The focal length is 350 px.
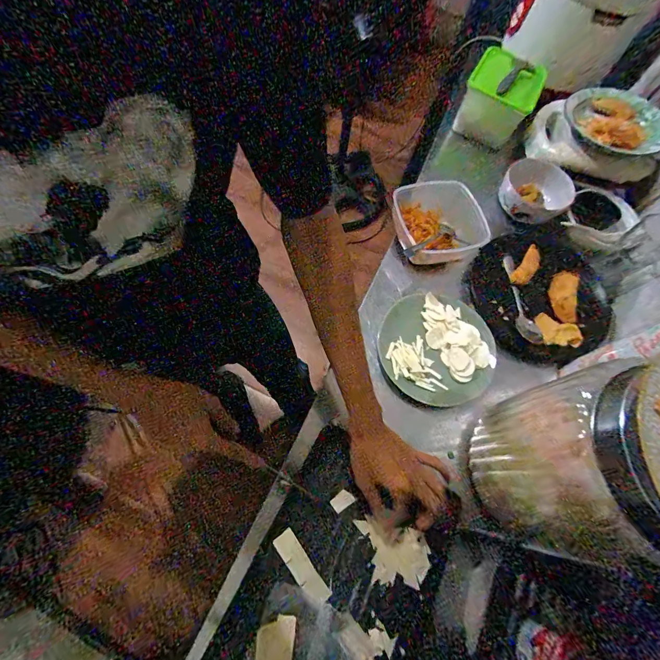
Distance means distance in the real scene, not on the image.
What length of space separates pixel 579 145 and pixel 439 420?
66.7 centimetres

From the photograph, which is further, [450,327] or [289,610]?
[450,327]

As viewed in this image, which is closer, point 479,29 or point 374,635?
point 374,635

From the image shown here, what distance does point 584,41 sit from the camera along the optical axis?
73.3 cm

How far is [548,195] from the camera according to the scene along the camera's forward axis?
0.77 meters

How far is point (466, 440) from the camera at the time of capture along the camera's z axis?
1.833 ft

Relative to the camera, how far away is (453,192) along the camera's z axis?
696 millimetres

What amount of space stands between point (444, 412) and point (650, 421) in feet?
1.07

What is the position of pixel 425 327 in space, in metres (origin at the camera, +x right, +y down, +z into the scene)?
(0.172, -0.005, 0.623)

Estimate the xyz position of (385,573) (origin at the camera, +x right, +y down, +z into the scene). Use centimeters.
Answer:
(7.4, 32.5, 46.1)

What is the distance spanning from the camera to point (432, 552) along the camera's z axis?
47.4 cm

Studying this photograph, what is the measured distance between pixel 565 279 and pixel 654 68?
620 millimetres

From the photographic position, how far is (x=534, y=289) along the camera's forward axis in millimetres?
686

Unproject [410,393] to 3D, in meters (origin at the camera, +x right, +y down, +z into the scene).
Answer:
(0.132, 0.105, 0.572)

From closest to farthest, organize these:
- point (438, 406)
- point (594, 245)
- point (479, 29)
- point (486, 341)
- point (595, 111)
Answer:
1. point (438, 406)
2. point (486, 341)
3. point (594, 245)
4. point (595, 111)
5. point (479, 29)

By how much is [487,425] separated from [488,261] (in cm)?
32.4

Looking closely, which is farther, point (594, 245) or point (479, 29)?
point (479, 29)

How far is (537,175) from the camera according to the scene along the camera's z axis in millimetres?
789

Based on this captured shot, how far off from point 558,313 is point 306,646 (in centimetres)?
67.5

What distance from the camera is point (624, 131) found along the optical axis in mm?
732

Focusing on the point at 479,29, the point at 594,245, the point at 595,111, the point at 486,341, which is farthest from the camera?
the point at 479,29

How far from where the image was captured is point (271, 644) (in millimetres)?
410

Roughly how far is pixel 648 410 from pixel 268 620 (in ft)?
1.53
